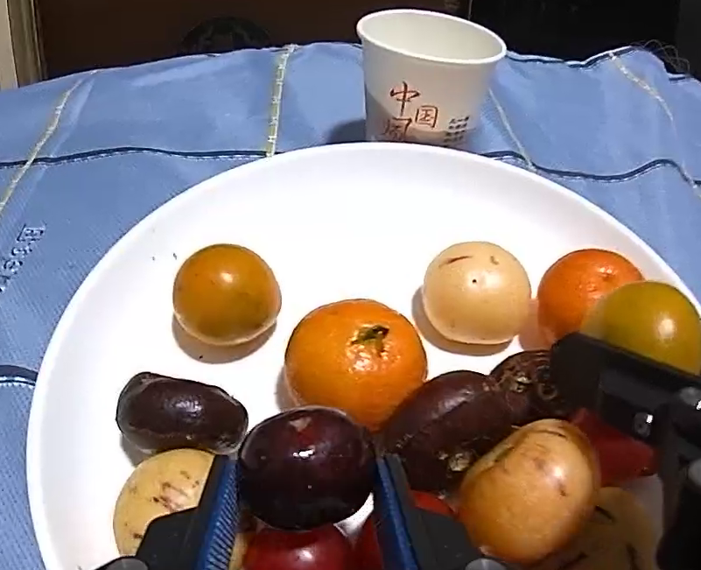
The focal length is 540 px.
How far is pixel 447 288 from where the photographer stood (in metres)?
0.196

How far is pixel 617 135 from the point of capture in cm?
35.1

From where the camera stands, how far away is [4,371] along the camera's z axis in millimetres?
188

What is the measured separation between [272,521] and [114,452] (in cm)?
7.7

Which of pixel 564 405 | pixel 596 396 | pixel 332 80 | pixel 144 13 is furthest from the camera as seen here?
pixel 144 13

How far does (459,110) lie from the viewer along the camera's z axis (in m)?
0.248

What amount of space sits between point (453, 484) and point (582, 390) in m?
0.046

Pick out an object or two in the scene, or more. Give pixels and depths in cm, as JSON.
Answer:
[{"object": "white paper cup", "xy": [431, 87], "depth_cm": 23.6}, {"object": "white plate", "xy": [339, 210], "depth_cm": 24.4}, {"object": "dark purple fruit", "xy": [305, 468], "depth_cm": 10.3}]

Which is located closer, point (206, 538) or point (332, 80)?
point (206, 538)

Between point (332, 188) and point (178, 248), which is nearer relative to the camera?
point (178, 248)

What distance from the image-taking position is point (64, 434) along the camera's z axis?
145mm

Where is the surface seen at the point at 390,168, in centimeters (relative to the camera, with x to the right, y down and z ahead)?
(1.9, -5.5, 25.1)

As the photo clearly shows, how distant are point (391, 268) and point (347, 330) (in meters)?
0.078

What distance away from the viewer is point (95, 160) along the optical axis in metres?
0.296

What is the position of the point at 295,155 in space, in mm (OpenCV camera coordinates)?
(-24, -59, 240)

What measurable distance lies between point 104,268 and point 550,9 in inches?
47.88

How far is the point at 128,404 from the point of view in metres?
0.144

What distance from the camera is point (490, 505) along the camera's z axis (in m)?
0.119
